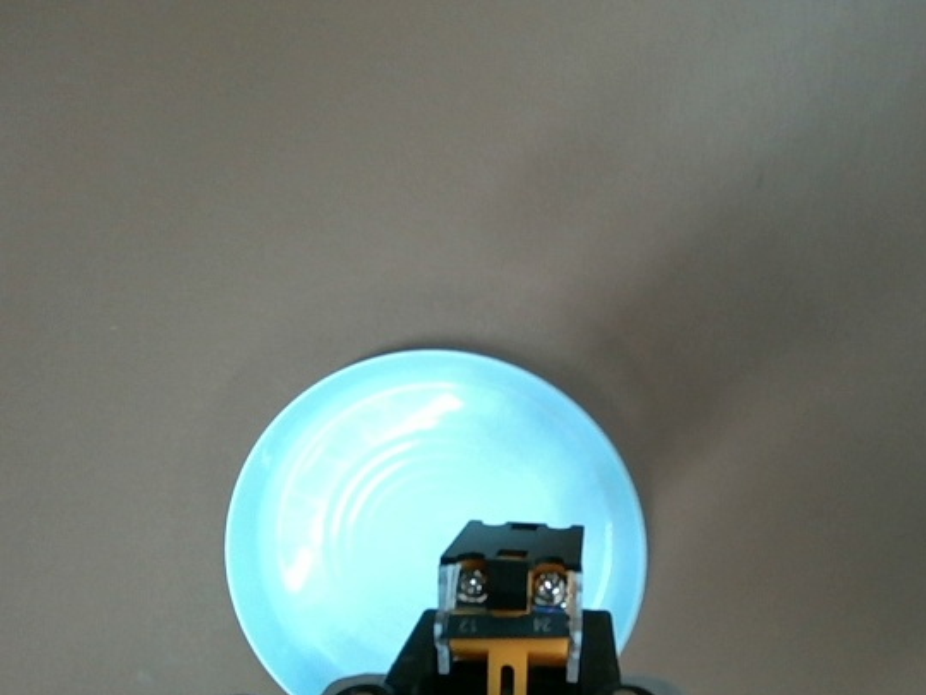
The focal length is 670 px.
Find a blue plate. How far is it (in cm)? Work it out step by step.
Position in the image: (414, 445)
Endpoints: (227, 552), (629, 478)
Size in pixels = sqrt((629 - 227)^2 + (552 - 478)^2) = 409 px
Physical size ≈ 18.1 cm
Distance from the camera = focal length * physical size / size in pixels = 670 * 18.1 / 409 = 29.7 cm
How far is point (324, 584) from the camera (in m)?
0.31
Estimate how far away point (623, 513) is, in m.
0.30
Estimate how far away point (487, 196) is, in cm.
29.2
